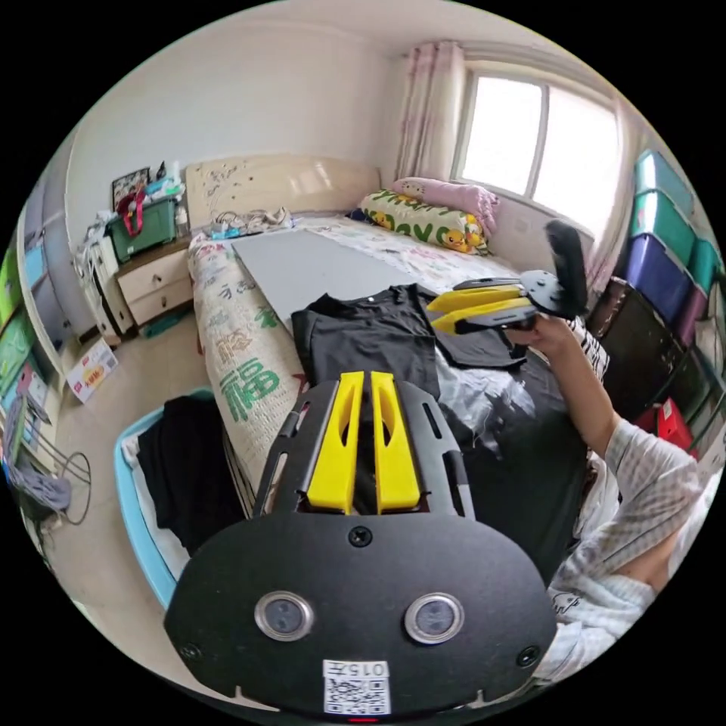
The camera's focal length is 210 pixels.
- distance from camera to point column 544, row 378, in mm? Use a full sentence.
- Measured from the camera, point column 544, row 378 is 537 mm away.
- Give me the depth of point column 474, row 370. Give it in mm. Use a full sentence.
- Looking through the camera, point column 474, row 370 is about 506 mm away.
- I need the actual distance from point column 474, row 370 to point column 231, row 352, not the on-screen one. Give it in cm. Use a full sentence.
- In the real scene, point column 474, row 370 and point column 231, row 352 are separated by 65.1 cm, point to point.
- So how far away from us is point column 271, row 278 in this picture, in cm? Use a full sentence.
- Point column 271, row 278 lies at roughly 79.6 cm from the camera.
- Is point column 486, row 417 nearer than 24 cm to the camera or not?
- nope
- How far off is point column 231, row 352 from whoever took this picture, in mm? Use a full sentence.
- Looking through the camera, point column 231, row 352 is about 517 mm away.
